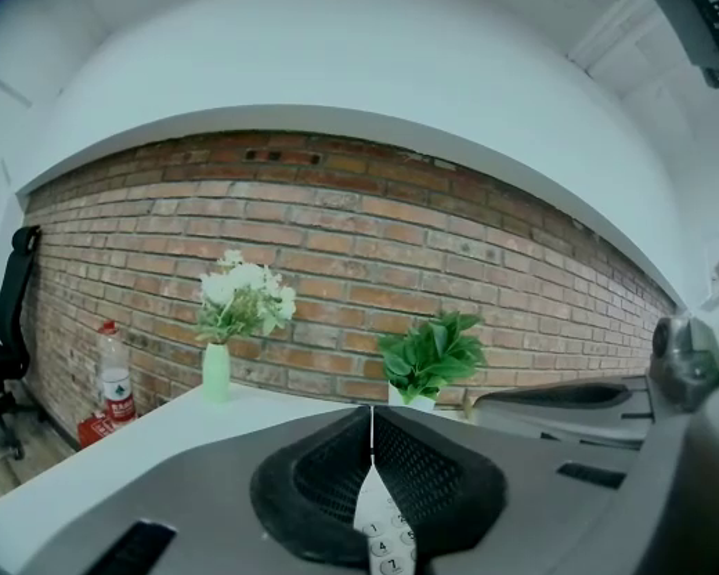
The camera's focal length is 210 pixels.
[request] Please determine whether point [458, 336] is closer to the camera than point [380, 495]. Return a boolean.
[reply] false
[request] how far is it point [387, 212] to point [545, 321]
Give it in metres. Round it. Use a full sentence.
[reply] The distance from point [387, 212] to point [545, 321] is 0.61 meters.
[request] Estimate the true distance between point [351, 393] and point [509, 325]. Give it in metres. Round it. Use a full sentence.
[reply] Taking depth into account, point [351, 393] and point [509, 325] are 0.49 meters apart.
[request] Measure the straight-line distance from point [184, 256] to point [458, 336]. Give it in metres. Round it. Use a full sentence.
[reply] The 3D distance between point [184, 256] and point [458, 336] comes to 0.72 meters.
